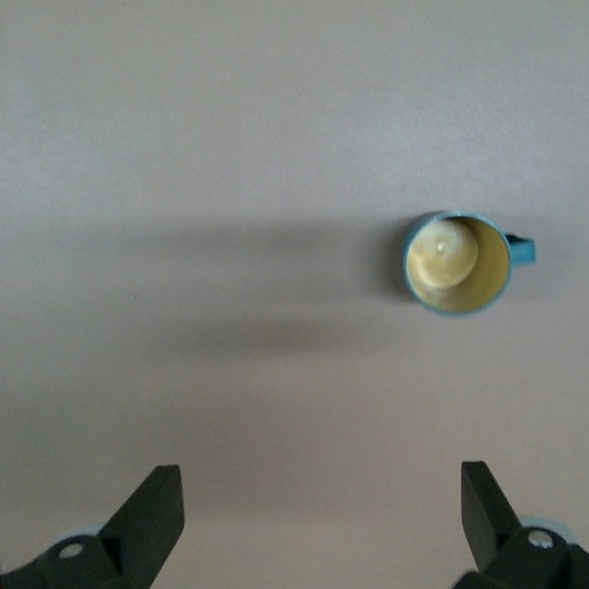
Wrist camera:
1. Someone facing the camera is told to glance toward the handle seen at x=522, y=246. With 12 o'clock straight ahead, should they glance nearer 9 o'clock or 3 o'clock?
9 o'clock
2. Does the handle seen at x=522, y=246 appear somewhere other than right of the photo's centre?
no
